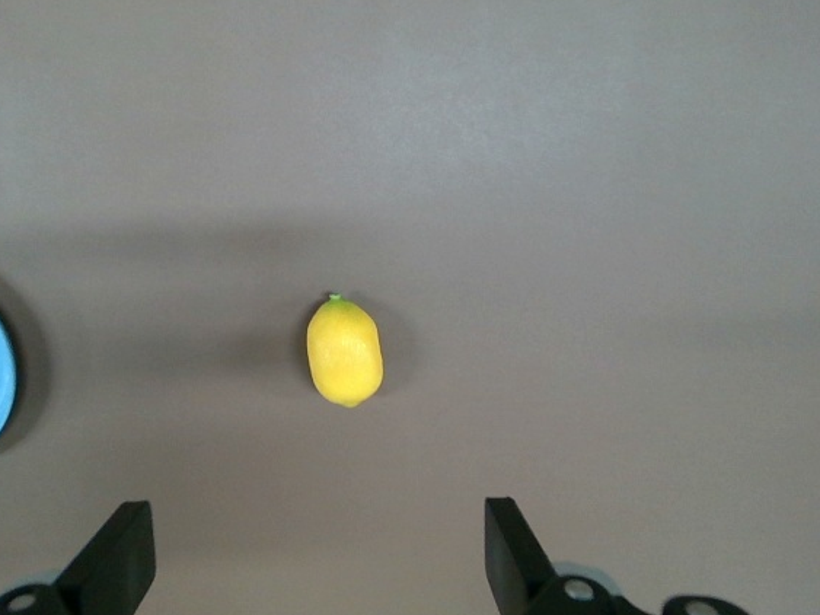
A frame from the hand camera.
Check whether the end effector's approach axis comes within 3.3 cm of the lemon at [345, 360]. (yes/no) yes
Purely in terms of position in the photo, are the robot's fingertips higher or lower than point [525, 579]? higher
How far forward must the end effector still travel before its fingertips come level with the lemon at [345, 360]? 0.264 m
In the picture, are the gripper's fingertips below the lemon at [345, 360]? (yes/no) yes
